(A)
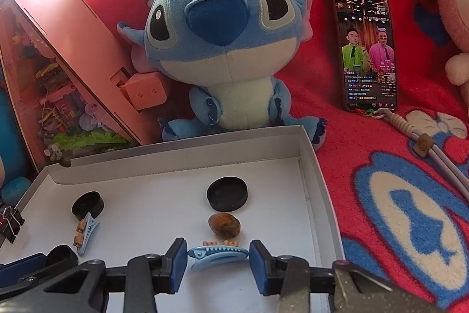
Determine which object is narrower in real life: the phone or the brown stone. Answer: brown stone
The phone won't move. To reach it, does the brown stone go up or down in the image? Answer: up
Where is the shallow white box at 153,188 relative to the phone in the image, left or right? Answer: left
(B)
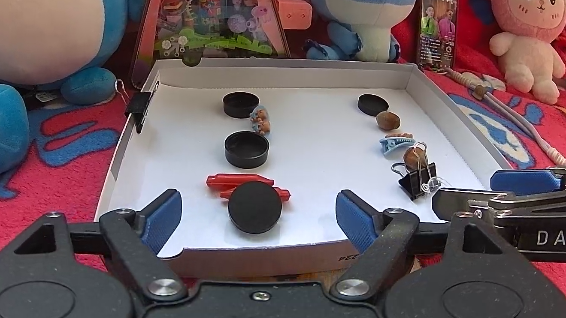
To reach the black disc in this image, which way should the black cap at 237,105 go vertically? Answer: down
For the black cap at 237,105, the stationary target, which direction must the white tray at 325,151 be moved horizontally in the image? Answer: left
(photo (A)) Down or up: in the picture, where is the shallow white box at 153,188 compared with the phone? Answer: down
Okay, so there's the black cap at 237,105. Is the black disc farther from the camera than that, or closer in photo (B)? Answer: closer
